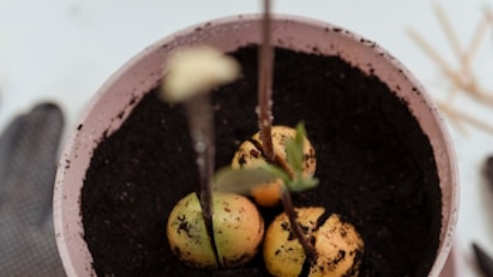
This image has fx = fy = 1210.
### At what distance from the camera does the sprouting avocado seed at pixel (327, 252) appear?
17.3 inches.

